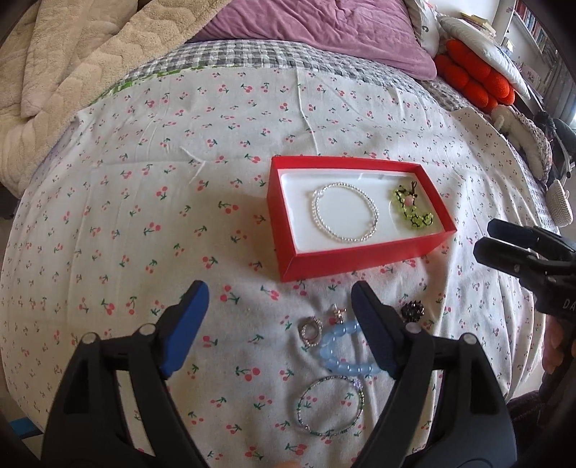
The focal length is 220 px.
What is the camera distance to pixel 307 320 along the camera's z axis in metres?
0.176

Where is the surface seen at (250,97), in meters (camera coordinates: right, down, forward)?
(-0.044, -0.199, 0.297)

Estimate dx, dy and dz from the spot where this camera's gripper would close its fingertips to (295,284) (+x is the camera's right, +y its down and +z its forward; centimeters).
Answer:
(1.5, 1.5, 5.6)

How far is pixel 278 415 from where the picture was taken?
13.0cm

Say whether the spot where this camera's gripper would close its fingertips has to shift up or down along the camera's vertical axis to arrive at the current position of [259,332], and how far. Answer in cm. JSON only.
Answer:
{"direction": "down", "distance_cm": 4.8}

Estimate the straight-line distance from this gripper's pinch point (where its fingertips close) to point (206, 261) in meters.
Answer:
0.073

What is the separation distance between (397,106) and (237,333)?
450 mm

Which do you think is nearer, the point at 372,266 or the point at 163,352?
the point at 163,352

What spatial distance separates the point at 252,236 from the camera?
0.201 metres

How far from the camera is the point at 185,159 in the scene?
0.234m

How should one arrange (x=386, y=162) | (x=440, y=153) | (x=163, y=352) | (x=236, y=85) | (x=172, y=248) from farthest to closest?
(x=440, y=153) → (x=236, y=85) → (x=386, y=162) → (x=172, y=248) → (x=163, y=352)

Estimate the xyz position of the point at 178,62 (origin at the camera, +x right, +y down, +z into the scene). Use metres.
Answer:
(-0.185, -0.302, 0.293)

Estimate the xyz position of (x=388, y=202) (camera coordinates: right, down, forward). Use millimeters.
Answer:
(112, -25, 205)

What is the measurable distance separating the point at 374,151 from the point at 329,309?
0.717ft

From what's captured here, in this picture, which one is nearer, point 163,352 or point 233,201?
point 163,352

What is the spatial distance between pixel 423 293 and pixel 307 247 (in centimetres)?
14.9

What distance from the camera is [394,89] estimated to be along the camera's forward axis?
13.25 inches

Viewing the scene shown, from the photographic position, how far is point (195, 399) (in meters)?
0.125

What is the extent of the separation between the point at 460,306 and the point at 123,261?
37.6 centimetres

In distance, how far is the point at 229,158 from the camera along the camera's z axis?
0.792 ft

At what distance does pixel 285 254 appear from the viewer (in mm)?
162

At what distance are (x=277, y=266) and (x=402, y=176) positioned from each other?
0.563ft

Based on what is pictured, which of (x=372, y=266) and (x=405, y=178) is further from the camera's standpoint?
(x=405, y=178)

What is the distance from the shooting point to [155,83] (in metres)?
0.264

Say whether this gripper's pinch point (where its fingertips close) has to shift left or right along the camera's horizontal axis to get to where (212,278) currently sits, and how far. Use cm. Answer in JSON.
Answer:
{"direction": "left", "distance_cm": 5.2}

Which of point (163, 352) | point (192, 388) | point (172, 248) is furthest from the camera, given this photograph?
point (172, 248)

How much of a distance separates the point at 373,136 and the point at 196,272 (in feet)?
0.978
